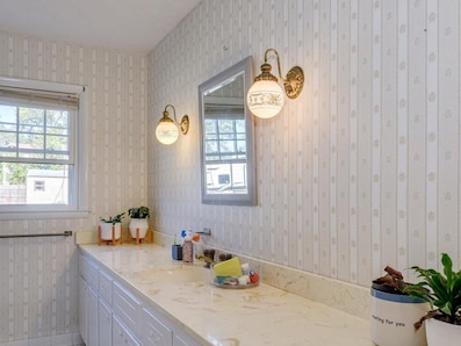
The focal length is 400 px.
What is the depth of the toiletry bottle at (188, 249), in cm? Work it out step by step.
Edge pixels: (188, 231), (188, 263)
Actual size ≈ 20.4 cm
Size in pixels = 263 - 231 = 32 px
Distance = focal length * actual size / size in pixels = 400 * 20.4 / 32 = 255.0 cm
